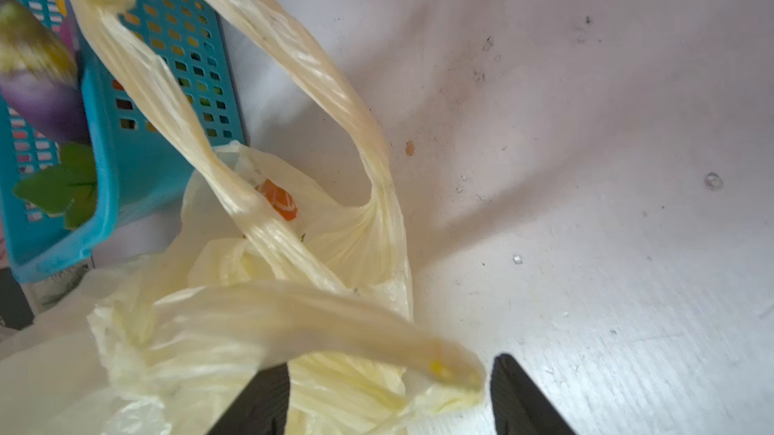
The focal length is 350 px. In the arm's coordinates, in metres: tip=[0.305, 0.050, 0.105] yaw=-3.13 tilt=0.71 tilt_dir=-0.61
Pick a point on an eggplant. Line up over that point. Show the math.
Eggplant: at (24, 54)
Going straight down, the gripper lands at: (495, 271)
Offset right in the image ≈ -0.158 m
Offset up in the image ≈ 0.094 m
Image right, in the arm's axes = (cos(yaw), sin(yaw)) = (cos(-3.13), sin(-3.13)) = (-1.000, -0.012)
Image up, in the arm's axes = (-sin(yaw), cos(yaw)) = (0.012, -1.000)
Move = offset right × image right + offset up × image up = -0.158 × (-1.000, -0.012) + 0.094 × (0.012, -1.000) = (0.159, -0.092) m
Goal = tip + move = (0.305, 0.050) + (0.159, -0.092) = (0.464, -0.042) m
Length of the move = √(0.159² + (-0.092)²) = 0.184 m
Lined up to begin with (within 0.02 m)? 0.184 ≥ 0.02, so no
